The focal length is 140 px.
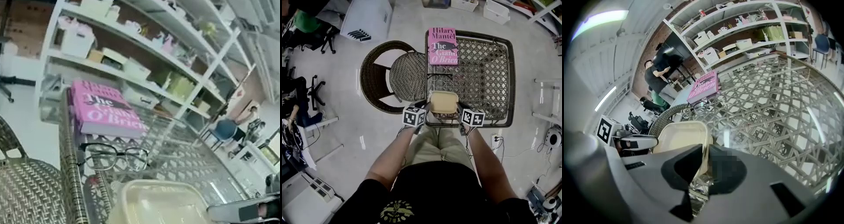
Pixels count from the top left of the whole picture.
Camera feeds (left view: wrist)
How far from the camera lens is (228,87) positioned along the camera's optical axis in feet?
8.567

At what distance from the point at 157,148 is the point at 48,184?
1.183ft

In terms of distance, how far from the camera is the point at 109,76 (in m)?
2.099

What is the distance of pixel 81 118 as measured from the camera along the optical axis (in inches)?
9.97

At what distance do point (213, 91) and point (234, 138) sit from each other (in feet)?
7.567

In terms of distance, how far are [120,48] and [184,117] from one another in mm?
2049

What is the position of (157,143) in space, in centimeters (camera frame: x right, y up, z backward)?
(5.2, -9.0, -39.7)

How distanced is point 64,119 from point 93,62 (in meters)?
1.223

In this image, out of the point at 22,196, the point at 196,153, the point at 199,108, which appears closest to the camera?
the point at 22,196

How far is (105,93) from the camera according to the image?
0.418 meters

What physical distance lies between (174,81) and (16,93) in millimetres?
1984

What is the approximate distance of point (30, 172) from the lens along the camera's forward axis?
0.347 metres

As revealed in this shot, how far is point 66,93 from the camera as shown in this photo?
0.373 meters

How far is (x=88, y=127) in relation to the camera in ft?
0.837

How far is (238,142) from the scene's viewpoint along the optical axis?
146.85 inches

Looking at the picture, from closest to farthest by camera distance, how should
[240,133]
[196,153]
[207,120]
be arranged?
[196,153], [207,120], [240,133]

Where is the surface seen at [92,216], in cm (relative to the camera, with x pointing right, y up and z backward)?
(-5.8, -12.2, -12.8)

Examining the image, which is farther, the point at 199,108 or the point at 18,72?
the point at 199,108

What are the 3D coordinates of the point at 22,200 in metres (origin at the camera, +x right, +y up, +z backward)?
(-0.341, -0.225, -0.261)

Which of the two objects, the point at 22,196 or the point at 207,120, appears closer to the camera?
the point at 22,196

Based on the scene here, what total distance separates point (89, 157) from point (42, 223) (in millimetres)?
281

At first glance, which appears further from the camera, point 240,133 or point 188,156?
point 240,133

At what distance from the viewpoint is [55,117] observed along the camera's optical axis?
1.192m
